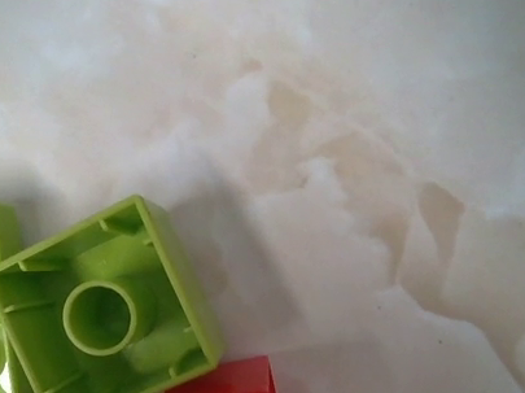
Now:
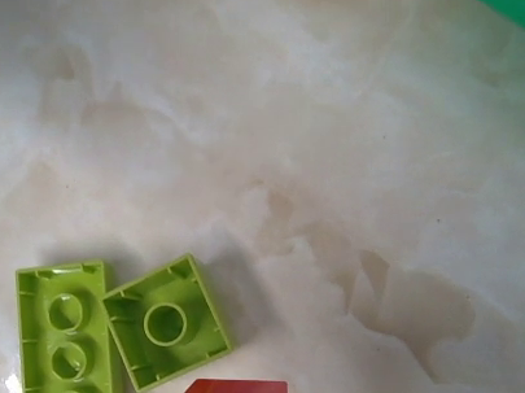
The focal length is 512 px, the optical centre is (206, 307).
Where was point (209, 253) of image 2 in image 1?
[172, 188]
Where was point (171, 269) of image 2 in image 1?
[107, 222]
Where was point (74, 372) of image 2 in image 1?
out of view
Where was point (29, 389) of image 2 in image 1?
out of view
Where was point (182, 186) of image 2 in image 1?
[125, 73]
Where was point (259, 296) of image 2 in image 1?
[254, 257]
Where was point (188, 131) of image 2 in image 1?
out of view
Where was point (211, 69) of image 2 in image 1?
out of view
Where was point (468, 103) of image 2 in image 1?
out of view
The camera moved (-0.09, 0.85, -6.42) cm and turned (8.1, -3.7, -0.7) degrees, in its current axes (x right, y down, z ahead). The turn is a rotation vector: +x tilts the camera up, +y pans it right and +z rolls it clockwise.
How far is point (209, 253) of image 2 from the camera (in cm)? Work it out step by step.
In image 1: (172, 188)
Lens distortion: small
Corrected for the turn = (172, 188) rotated by (-8.1, 3.7, 0.7) degrees = (207, 262)
Shift in y = 262 - 253 = 9 px, too small to triangulate
Depth ~ 17.3 cm
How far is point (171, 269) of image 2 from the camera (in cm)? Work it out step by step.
In image 1: (107, 222)
Lens distortion: small
Corrected for the turn = (107, 222) rotated by (-8.1, 3.7, 0.7) degrees = (143, 295)
Shift in x = 143 - 171 = -28 px
Pixels from centre = 143 - 206 = -63 px
Depth = (focal length * move right - pixels from centre * move ahead) / shift = (512 * (-0.09) - (-63) * (-6.42)) / (-28) = (-46.08 - 404.46) / (-28) = -450.54 / (-28) = 16.1 cm
